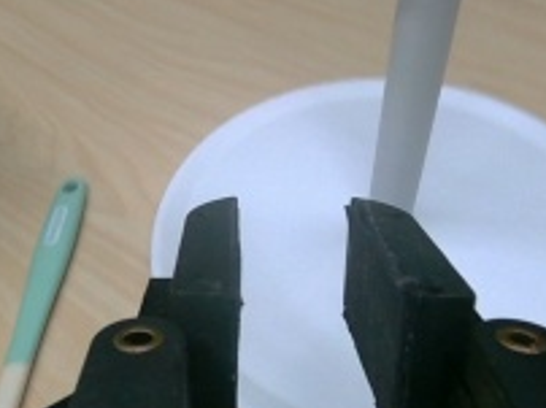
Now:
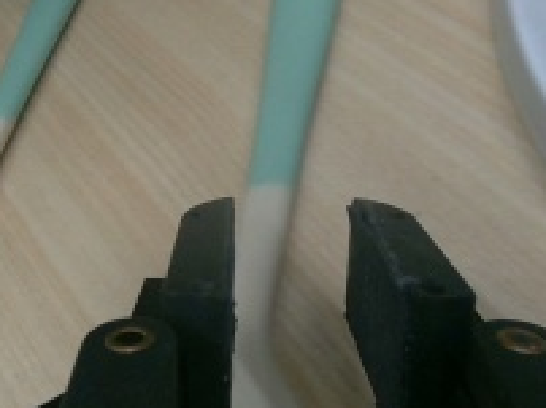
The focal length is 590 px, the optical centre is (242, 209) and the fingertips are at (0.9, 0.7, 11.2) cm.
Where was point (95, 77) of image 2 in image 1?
out of view
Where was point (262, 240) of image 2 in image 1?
[9, 397]
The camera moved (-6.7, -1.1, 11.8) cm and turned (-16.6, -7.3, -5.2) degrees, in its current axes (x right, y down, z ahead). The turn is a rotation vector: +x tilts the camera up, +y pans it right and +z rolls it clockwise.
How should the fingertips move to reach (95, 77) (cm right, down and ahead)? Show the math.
Match in image 1: out of view, so can't triangulate
Depth ≈ 16.2 cm
Right of the camera = (x - centre x) * depth / focal length = (95 - 242) * 16.2 / 590 = -4.0 cm
Down from the camera = (y - centre y) * depth / focal length = (77 - 209) * 16.2 / 590 = -3.6 cm
Offset = (right, down, depth) - fingertips = (-4.0, -3.6, 16.2) - (0.9, 0.7, 11.2) = (-4.9, -4.3, 5.0) cm
Is that point where the fingertips would close? no
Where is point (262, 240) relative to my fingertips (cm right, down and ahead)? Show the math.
Match in image 1: (9, 397)
Lens distortion: small
With the camera's turn undone = (9, 397) rotated by (16.6, 7.3, 5.2) degrees = (93, 200)
Parallax in x = 93 - 262 = -169 px
Pixels from centre = 93 - 242 = -149 px
Depth = (focal length * move right - pixels from centre * move ahead) / parallax = (590 * (-6.7) - (-149) * 11.8) / (-169) = (-3953 - (-1758.2)) / (-169) = -2194.8 / (-169) = 13.0 cm
Right of the camera = (x - centre x) * depth / focal length = (262 - 242) * 13.0 / 590 = 0.4 cm
Down from the camera = (y - centre y) * depth / focal length = (240 - 209) * 13.0 / 590 = 0.7 cm
Offset = (right, down, depth) - fingertips = (0.4, 0.7, 13.0) - (0.9, 0.7, 11.2) = (-0.5, 0.0, 1.8) cm
Is that point where the fingertips would close? no
